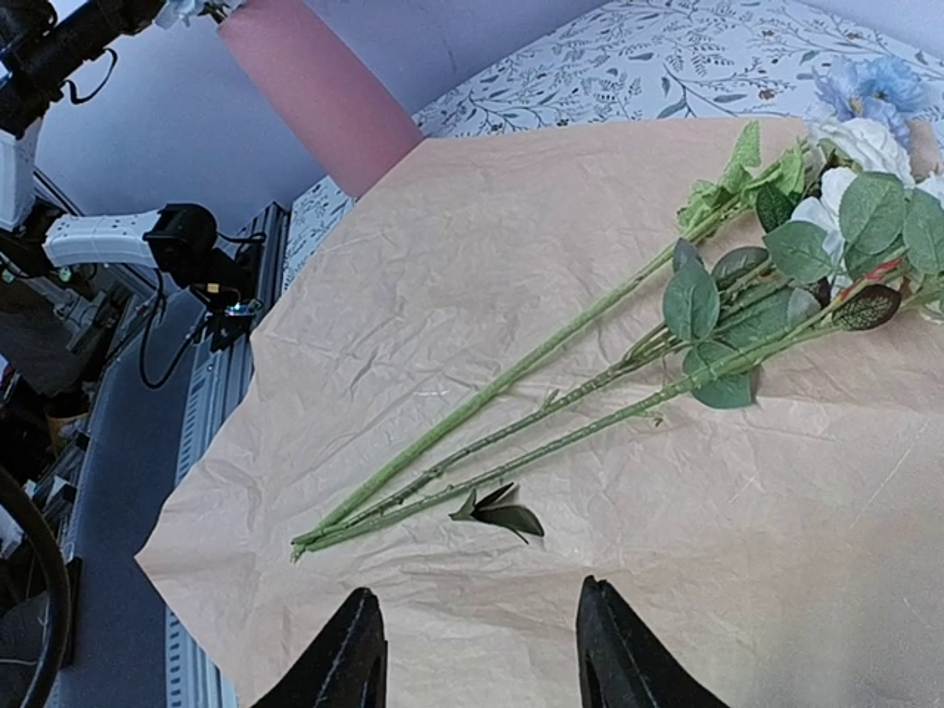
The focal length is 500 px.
If the camera swivels sideways, in which direction, left or right, does the green leaf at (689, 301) get centred before it is lost?
[A] right [B] left
[A]
Fill the blank with left or right so the sentence is correct for the camera view: 'The gripper is not to the ___ of the green leaf.'
[A] right [B] left
[A]
Suppose a robot drags the paper at (769, 531) a little to the right. Relative to the image, is that away from the centre or toward the centre?
[A] away from the centre [B] toward the centre
[A]
